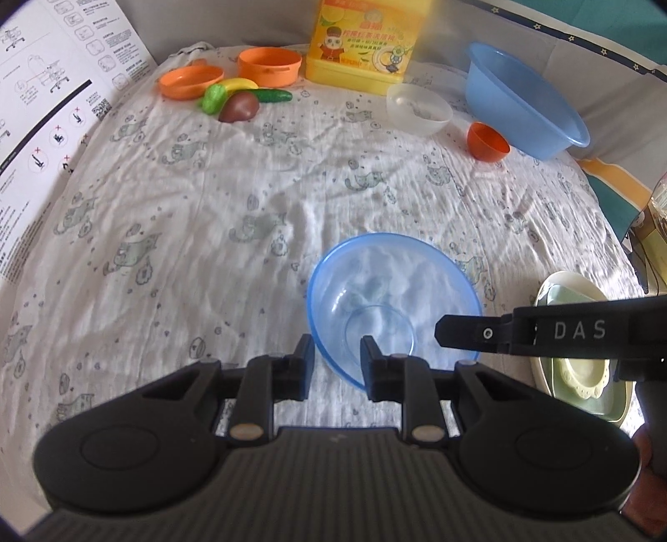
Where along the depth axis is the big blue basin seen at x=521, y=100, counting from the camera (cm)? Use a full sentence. Relative to the camera, the big blue basin seen at x=521, y=100 sits at a depth of 33.5 cm.
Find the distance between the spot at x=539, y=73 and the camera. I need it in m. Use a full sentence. From where the picture was taken, the spot at x=539, y=73 is about 0.453 m away.
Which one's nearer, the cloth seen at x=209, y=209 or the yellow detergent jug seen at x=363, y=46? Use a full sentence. Of the cloth seen at x=209, y=209 and the yellow detergent jug seen at x=363, y=46, the lower depth value goes to the cloth.
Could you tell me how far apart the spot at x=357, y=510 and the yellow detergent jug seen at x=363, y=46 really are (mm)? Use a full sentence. Measured point to point, the spot at x=357, y=510 and the yellow detergent jug seen at x=363, y=46 are 460 mm apart.
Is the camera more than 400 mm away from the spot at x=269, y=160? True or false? false
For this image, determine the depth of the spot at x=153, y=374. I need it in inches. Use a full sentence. From the lens, the spot at x=153, y=374 is about 6.5 in away.
